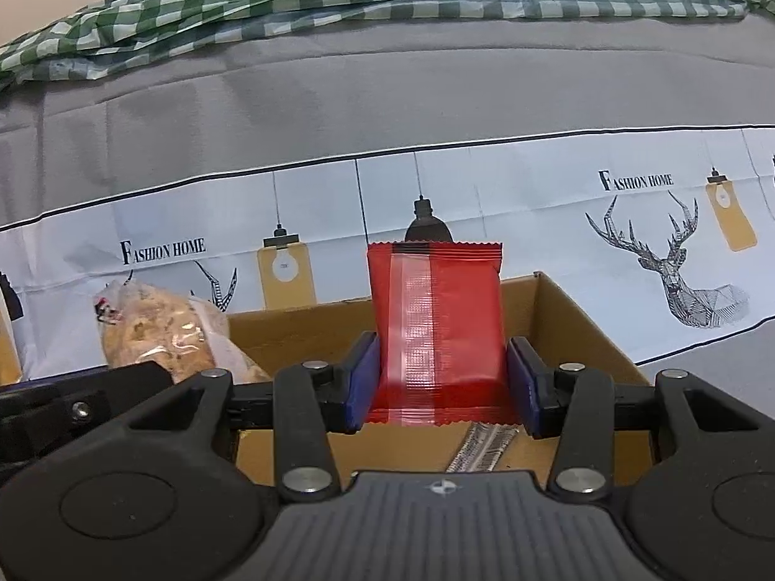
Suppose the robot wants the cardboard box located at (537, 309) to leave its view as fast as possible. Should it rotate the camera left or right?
left
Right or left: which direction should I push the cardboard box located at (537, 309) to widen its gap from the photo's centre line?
right
